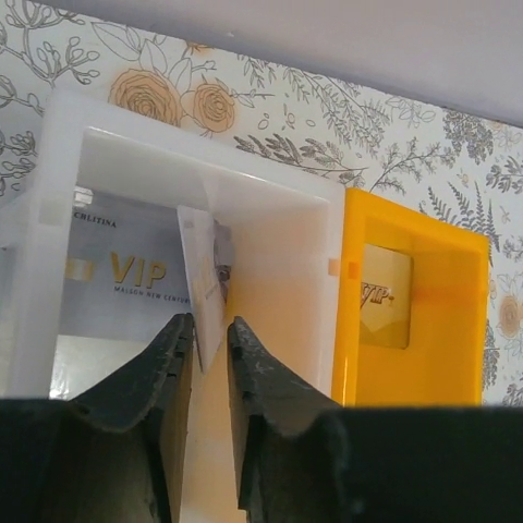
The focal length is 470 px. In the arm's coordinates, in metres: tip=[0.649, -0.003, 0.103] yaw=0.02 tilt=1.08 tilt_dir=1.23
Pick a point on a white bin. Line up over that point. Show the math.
White bin: at (114, 153)
Going straight down, the gripper lands at: (129, 322)
Error right in the picture ~ -0.029 m
Error up in the picture ~ 0.054 m
Picture right, in the arm's axes = (cos(yaw), sin(yaw)) = (cos(0.02), sin(0.02)) = (1.000, 0.020)
Picture up, in the arm's axes = (-sin(yaw), cos(yaw)) = (-0.020, 1.000)
Move = error right * picture right + error up * picture up = -0.029 * (1.000, 0.020) + 0.054 * (-0.020, 1.000) = (-0.030, 0.053) m
Target = tip + move = (0.649, -0.003) + (-0.030, 0.053) = (0.619, 0.050) m
Distance to move = sqrt((-0.030)**2 + 0.053**2) = 0.061 m
Lined up before moving (within 0.02 m)? 0.061 >= 0.02, so no
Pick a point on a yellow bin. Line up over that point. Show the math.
Yellow bin: at (410, 342)
Going straight down, the gripper lands at: (129, 322)
Error right in the picture ~ 0.169 m
Error up in the picture ~ -0.013 m
Picture right, in the arm's axes = (cos(yaw), sin(yaw)) = (cos(0.02), sin(0.02)) = (1.000, 0.020)
Picture up, in the arm's axes = (-sin(yaw), cos(yaw)) = (-0.020, 1.000)
Move = error right * picture right + error up * picture up = 0.169 * (1.000, 0.020) + (-0.013) * (-0.020, 1.000) = (0.169, -0.010) m
Target = tip + move = (0.649, -0.003) + (0.169, -0.010) = (0.818, -0.013) m
Distance to move = sqrt(0.169**2 + (-0.010)**2) = 0.169 m
Lined up before moving (within 0.02 m)? 0.169 >= 0.02, so no
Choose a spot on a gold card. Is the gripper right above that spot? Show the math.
Gold card: at (384, 278)
Going straight down, the gripper lands at: (129, 322)
Error right in the picture ~ 0.141 m
Error up in the picture ~ 0.023 m
Picture right, in the arm's axes = (cos(yaw), sin(yaw)) = (cos(0.02), sin(0.02)) = (1.000, 0.020)
Picture up, in the arm's axes = (-sin(yaw), cos(yaw)) = (-0.020, 1.000)
Move = error right * picture right + error up * picture up = 0.141 * (1.000, 0.020) + 0.023 * (-0.020, 1.000) = (0.141, 0.026) m
Target = tip + move = (0.649, -0.003) + (0.141, 0.026) = (0.790, 0.023) m
Distance to move = sqrt(0.141**2 + 0.026**2) = 0.143 m
Lined up (within 0.02 m)? 0.143 >= 0.02, so no
